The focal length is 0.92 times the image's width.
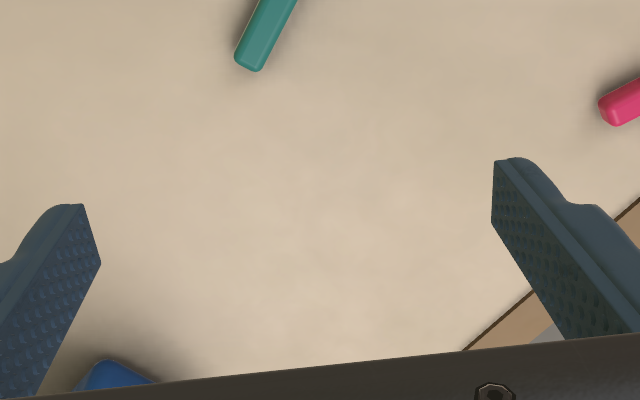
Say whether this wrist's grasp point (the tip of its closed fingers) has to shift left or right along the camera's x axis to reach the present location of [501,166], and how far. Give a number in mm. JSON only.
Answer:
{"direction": "right", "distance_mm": 55}

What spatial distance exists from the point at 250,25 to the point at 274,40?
0.060ft

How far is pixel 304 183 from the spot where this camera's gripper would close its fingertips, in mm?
303

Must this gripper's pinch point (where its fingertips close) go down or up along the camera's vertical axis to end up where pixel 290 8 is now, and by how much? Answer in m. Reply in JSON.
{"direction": "up", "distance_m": 0.129}

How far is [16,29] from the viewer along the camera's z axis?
15.83 inches

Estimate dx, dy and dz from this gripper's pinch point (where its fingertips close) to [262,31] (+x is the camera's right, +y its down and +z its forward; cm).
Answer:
(-3.0, -11.5, 22.6)

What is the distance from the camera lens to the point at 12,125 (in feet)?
1.419

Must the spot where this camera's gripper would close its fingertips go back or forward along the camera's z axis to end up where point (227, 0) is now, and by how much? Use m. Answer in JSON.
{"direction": "forward", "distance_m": 0.237}

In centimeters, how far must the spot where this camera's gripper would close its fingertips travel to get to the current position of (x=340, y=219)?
32.0

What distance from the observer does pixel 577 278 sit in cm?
11.4

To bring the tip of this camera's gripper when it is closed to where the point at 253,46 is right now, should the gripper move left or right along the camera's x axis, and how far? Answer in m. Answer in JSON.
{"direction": "left", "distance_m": 0.037}

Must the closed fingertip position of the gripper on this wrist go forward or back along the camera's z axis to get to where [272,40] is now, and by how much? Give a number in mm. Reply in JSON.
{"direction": "forward", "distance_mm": 230}

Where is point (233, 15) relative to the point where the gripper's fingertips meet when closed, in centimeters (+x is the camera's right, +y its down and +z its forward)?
(-5.2, -13.0, 24.2)

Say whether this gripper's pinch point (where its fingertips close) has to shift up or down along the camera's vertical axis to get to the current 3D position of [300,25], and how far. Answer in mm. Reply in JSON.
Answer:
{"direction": "up", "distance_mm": 125}

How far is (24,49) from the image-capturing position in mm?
408

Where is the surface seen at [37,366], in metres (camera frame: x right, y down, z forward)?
(-0.059, 0.035, 0.123)

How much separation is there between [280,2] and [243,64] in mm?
48

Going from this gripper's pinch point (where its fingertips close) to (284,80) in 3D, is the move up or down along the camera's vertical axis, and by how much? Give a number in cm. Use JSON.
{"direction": "up", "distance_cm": 9.0}

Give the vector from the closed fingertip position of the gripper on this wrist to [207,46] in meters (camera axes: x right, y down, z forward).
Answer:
(-0.071, -0.111, 0.251)

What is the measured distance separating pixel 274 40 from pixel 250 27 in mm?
18
